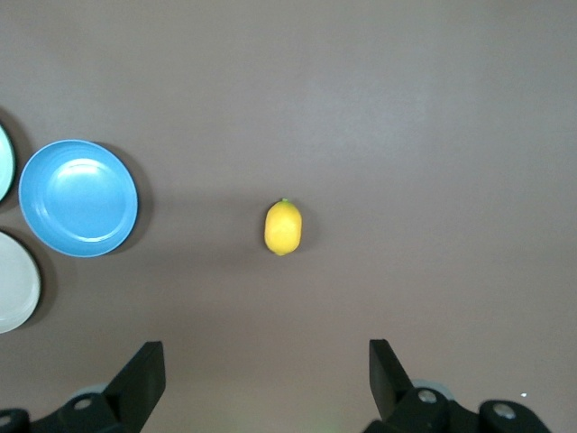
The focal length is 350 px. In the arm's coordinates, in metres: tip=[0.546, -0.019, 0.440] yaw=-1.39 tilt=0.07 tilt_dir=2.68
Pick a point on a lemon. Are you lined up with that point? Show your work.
Lemon: pixel (283, 225)
Going straight down, the gripper lands at: (291, 214)
Gap right in the picture ≈ -0.012 m
Gap up in the picture ≈ -0.015 m
Picture right, in the arm's axes = (cos(yaw), sin(yaw)) = (cos(-1.39), sin(-1.39)) = (0.180, -0.984)
Picture up, in the arm's axes = (-sin(yaw), cos(yaw)) = (0.984, 0.180)
Move = gap right × picture right + gap up × picture up = -0.012 × (0.180, -0.984) + (-0.015) × (0.984, 0.180) = (-0.017, 0.009) m
Goal = tip + move = (0.546, -0.019) + (-0.017, 0.009) = (0.529, -0.010) m
Length of the move = √((-0.017)² + 0.009²) = 0.019 m
Lined up (within 0.02 m)? 0.019 < 0.02, so yes
